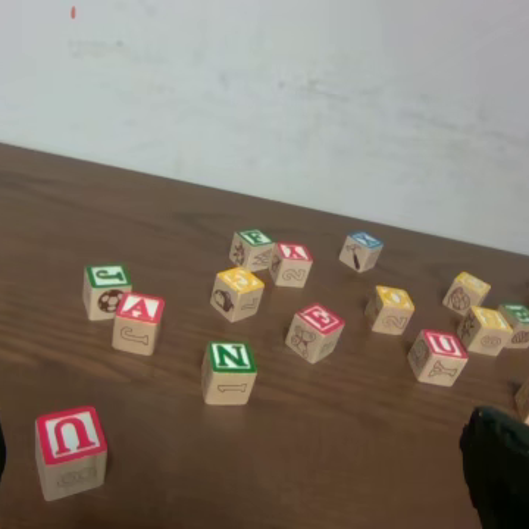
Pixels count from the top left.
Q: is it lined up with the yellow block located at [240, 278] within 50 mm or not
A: no
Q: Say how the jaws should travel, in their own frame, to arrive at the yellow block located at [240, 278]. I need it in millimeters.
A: Move the gripper 10 mm right, 111 mm down and 278 mm forward.
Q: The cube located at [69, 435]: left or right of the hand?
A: From what I can see, left.
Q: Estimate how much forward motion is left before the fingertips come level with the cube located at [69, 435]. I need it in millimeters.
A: Something like 106 mm.
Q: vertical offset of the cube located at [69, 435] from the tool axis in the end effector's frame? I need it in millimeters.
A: Estimate: 110 mm down.
